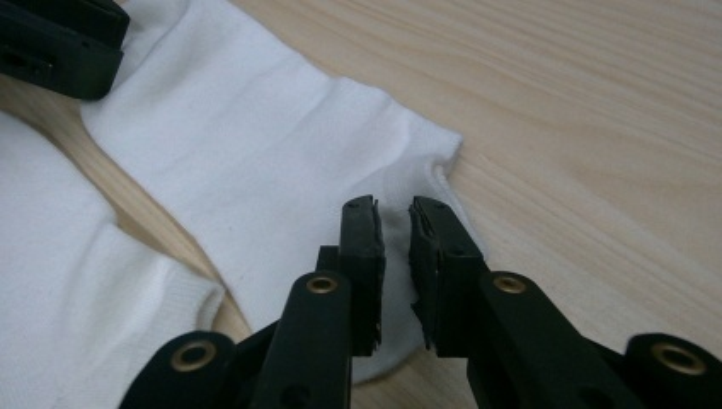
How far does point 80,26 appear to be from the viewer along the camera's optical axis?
0.485 ft

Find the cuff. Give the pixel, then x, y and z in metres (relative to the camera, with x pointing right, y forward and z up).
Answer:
(257, 154), at (-0.033, 0.120, 0.016)

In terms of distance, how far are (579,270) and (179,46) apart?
0.567 feet

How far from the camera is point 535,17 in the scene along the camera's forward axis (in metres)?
0.168

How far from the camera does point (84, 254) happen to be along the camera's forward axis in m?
0.116

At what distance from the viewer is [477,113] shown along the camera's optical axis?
0.142 meters

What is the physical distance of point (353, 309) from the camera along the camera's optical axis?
73 millimetres

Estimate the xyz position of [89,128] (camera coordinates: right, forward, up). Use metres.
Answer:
(-0.107, 0.145, 0.030)

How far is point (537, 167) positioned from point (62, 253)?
0.162 metres

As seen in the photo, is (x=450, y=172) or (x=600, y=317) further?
(x=450, y=172)

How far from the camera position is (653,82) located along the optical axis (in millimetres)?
146

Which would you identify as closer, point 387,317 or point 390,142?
point 387,317

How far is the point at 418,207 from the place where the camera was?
0.090 meters

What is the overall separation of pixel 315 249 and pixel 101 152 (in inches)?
4.05

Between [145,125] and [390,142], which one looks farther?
[145,125]

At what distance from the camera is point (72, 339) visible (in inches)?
4.15

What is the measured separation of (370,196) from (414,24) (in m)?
0.113

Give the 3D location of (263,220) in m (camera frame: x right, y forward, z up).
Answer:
(-0.027, 0.102, -0.005)
